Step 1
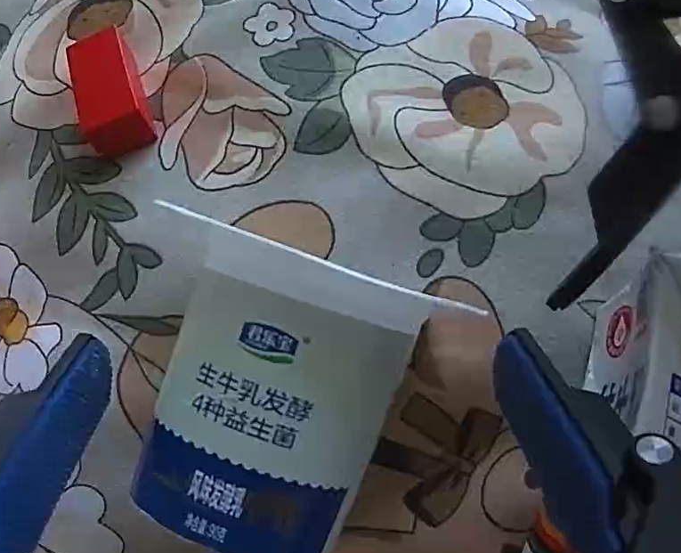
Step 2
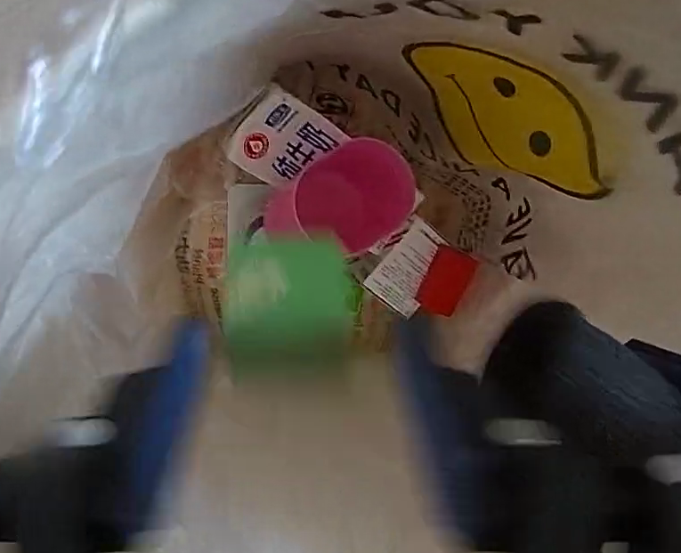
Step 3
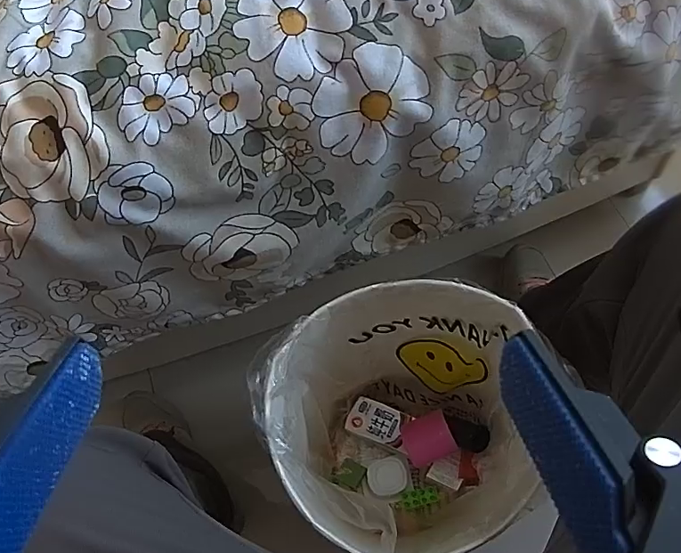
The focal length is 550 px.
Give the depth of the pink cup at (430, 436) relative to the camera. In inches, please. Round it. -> The pink cup at (430, 436) sits about 24 inches away.
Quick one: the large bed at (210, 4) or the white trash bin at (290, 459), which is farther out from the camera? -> The white trash bin lies farther out.
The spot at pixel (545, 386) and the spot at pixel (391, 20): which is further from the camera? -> The spot at pixel (391, 20) is more distant.
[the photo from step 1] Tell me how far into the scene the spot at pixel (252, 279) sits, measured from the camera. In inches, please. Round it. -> I'd say 4 inches.
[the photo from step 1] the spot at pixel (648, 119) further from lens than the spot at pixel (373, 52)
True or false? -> false
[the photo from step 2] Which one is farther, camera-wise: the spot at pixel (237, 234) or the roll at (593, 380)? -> It would be the spot at pixel (237, 234).
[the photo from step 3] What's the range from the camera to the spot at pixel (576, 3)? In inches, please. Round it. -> About 13 inches from the camera.
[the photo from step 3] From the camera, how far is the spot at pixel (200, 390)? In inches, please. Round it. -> It's roughly 29 inches from the lens.
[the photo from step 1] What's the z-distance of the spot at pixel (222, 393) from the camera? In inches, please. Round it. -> The spot at pixel (222, 393) sits about 4 inches away.
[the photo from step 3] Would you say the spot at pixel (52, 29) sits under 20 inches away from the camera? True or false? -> true
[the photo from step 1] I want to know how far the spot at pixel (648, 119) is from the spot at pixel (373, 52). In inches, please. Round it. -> Around 4 inches.
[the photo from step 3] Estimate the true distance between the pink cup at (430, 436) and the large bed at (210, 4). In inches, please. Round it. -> It comes to 20 inches.
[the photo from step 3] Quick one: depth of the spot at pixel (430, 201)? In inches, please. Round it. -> The spot at pixel (430, 201) sits about 18 inches away.
